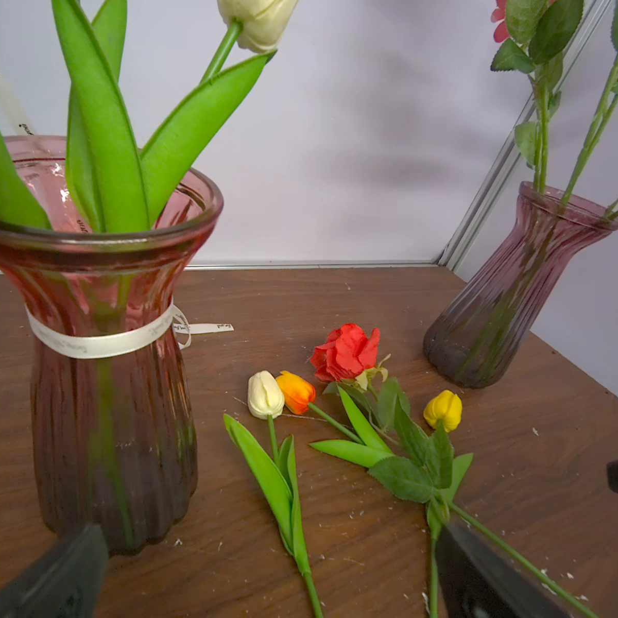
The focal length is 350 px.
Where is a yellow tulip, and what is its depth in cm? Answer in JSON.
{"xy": [442, 408], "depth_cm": 37.1}
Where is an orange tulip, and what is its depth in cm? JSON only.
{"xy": [297, 389], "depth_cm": 34.5}
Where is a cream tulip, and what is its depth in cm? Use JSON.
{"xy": [263, 27], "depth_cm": 14.4}
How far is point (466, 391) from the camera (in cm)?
44.9
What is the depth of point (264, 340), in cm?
43.3
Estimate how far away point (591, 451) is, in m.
0.420
